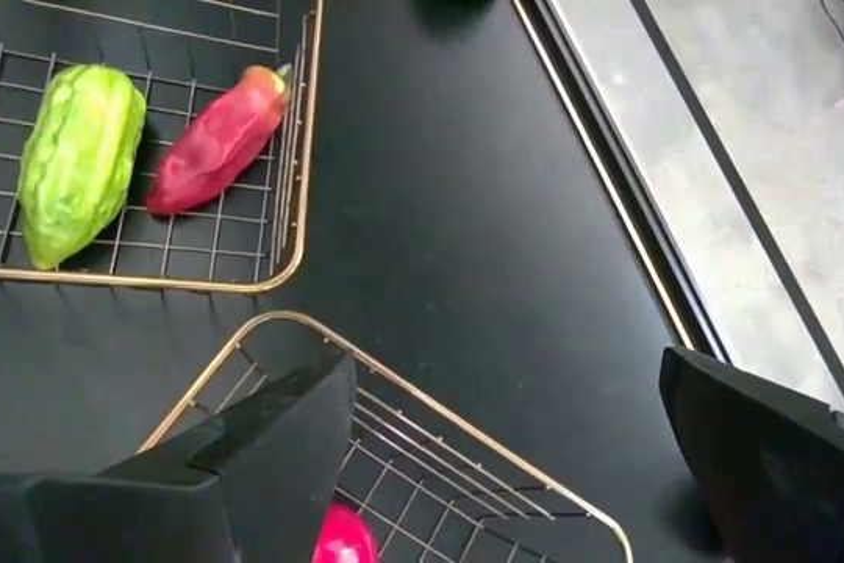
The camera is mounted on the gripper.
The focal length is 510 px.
> Would the bumpy green gourd have to shift right in the image to move horizontally toward the red pepper located at <216, 139>?
yes
> Someone told to hand over the right one of the red pepper located at <216, 139> and the bumpy green gourd, as seen in this photo, gives the red pepper located at <216, 139>. Was that wrong?
no
